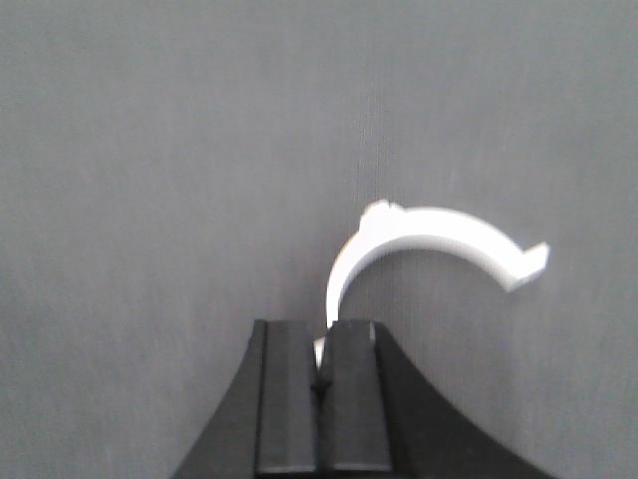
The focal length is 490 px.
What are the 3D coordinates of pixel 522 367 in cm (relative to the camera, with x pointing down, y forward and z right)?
(7.7, 26.8, 11.0)

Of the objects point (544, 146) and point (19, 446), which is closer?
point (19, 446)

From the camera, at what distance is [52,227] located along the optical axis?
1.053 feet

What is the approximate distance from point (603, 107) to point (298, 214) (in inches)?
8.64

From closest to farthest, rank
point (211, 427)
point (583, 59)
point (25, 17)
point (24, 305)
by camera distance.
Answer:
point (211, 427) < point (24, 305) < point (583, 59) < point (25, 17)

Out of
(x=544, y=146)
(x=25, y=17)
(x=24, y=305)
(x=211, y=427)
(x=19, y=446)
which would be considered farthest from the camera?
(x=25, y=17)

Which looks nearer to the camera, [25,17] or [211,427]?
[211,427]

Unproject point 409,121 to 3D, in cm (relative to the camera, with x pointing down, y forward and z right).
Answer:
(-7.1, 34.2, 6.3)

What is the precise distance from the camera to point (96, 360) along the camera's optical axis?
27.9cm

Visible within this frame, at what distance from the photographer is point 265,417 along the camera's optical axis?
3.21 inches

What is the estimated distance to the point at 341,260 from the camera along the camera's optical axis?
11.55 inches

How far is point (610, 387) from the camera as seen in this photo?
0.260 meters

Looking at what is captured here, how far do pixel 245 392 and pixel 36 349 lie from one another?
248mm

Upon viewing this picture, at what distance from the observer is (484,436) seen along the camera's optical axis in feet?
0.247

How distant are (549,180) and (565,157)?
2.2 centimetres

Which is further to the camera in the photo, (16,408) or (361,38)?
(361,38)

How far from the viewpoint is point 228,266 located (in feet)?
0.987

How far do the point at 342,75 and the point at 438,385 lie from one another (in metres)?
0.224

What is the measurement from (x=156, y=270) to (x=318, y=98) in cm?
16.4

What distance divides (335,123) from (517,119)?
0.124 m

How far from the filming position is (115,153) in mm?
345

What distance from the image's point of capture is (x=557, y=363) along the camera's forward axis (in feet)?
0.879

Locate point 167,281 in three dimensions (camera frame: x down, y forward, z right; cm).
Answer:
(3.5, 29.9, -9.0)
